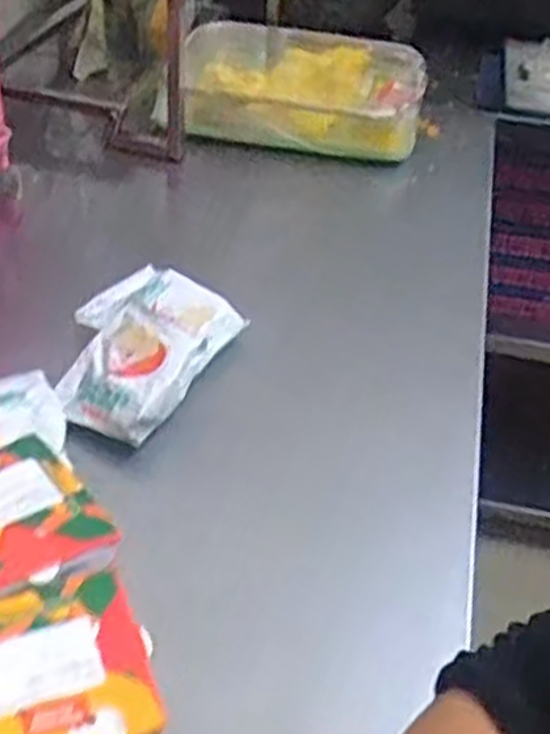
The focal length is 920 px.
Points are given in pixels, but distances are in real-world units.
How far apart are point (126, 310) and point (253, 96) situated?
14.70 inches

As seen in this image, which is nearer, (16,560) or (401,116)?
(16,560)

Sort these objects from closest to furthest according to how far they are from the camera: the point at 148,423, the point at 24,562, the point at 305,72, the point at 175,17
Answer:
the point at 24,562 → the point at 148,423 → the point at 175,17 → the point at 305,72

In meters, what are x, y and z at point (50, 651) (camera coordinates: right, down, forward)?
(-0.113, 0.143, 0.458)

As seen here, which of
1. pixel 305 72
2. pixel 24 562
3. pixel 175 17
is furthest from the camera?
pixel 305 72

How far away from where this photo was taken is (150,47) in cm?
114.5

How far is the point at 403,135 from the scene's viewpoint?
1.021 metres

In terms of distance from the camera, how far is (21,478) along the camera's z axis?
536mm

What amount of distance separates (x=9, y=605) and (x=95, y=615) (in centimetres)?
4.6

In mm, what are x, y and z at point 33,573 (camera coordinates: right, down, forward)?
(-133, 113, 501)

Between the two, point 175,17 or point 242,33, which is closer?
point 175,17

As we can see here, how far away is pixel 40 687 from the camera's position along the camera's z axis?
44.6 centimetres

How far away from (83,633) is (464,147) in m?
0.853

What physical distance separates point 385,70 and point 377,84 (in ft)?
0.087

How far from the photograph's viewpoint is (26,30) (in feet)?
3.981

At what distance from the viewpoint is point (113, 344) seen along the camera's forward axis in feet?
2.265

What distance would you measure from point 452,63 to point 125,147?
38.6cm

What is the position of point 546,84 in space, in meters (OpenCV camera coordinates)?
(0.344, -0.358, 1.175)

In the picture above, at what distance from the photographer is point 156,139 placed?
3.366ft

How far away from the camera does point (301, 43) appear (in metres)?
1.084

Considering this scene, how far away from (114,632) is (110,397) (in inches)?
8.92

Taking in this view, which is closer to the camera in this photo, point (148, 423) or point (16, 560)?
point (16, 560)

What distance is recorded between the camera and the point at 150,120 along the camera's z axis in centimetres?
99.2
